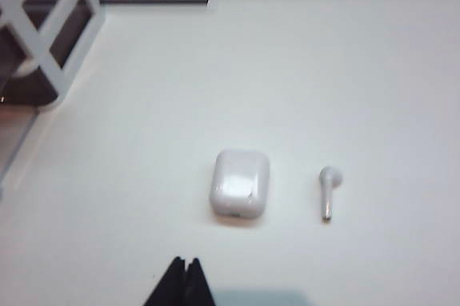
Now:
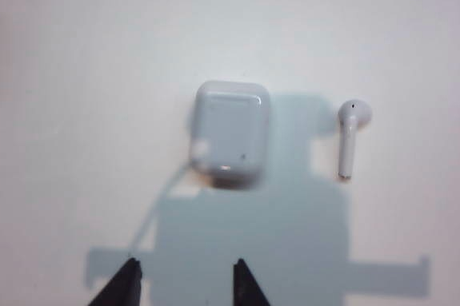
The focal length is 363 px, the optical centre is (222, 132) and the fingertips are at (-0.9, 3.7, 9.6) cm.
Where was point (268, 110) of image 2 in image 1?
[268, 169]
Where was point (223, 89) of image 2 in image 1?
[236, 150]
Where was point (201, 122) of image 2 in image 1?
[219, 173]
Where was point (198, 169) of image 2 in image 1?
[216, 207]
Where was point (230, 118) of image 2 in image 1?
[240, 169]
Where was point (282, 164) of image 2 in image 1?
[279, 211]
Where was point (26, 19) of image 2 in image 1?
[95, 113]
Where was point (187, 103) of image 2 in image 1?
[208, 167]
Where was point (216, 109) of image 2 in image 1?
[230, 163]
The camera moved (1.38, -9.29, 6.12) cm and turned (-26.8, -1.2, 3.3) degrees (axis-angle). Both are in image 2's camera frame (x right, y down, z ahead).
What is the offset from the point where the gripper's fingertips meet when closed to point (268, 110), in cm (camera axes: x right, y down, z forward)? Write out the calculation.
Same point in image 1: (268, 169)
Lens distortion: small
Without the rotation = (268, 169) rotated by (26.8, 1.2, -3.3) degrees = (276, -11)
Parallax in y = -11 - 110 = -121 px
Pixels from centre = -11 - 132 = -143 px
Depth = (focal length * move down - pixels from centre * move ahead) / parallax = (363 * (-9.29) - (-143) * 6.12) / (-121) = (-3372.27 - (-875.16)) / (-121) = -2497.11 / (-121) = 20.6 cm
Right of the camera = (x - centre x) * depth / focal length = (268 - 222) * 20.6 / 363 = 2.6 cm
Down from the camera = (y - centre y) * depth / focal length = (110 - 132) * 20.6 / 363 = -1.2 cm
From the fingertips = (right, down, depth) - fingertips = (2.6, -1.2, 20.6) - (-0.9, 3.7, 9.6) = (3.5, -4.9, 11.0) cm
Is that point where the fingertips would close? no
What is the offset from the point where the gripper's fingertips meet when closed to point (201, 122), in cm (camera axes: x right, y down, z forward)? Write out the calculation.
Same point in image 1: (219, 173)
Lens distortion: small
Without the rotation = (219, 173) rotated by (26.8, 1.2, -3.3) degrees = (224, -3)
Parallax in y = -3 - 122 = -125 px
Pixels from centre = -3 - 132 = -135 px
Depth = (focal length * move down - pixels from centre * move ahead) / parallax = (363 * (-9.29) - (-135) * 6.12) / (-125) = (-3372.27 - (-826.2)) / (-125) = -2546.07 / (-125) = 20.4 cm
Right of the camera = (x - centre x) * depth / focal length = (201 - 222) * 20.4 / 363 = -1.2 cm
Down from the camera = (y - centre y) * depth / focal length = (122 - 132) * 20.4 / 363 = -0.6 cm
From the fingertips = (right, down, depth) - fingertips = (-1.2, -0.6, 20.4) - (-0.9, 3.7, 9.6) = (-0.3, -4.3, 10.8) cm
Is that point where the fingertips would close? no
